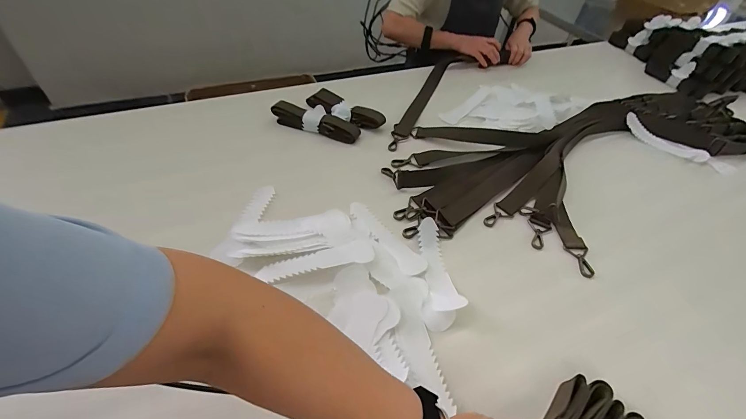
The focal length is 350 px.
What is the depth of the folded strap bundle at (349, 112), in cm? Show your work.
Edges: (311, 95), (382, 125)
Real span ≈ 18.1 cm
Span in the image = √((382 - 311)² + (125 - 95)²) = 77 px
Depth = focal length · real span / span in the image = 350 · 18.1 / 77 = 82.3 cm
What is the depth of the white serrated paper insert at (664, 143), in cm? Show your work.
Edges: (625, 119), (706, 162)
Real span ≈ 22.0 cm
Span in the image = √((706 - 625)² + (162 - 119)²) = 92 px
Depth = focal length · real span / span in the image = 350 · 22.0 / 92 = 83.7 cm
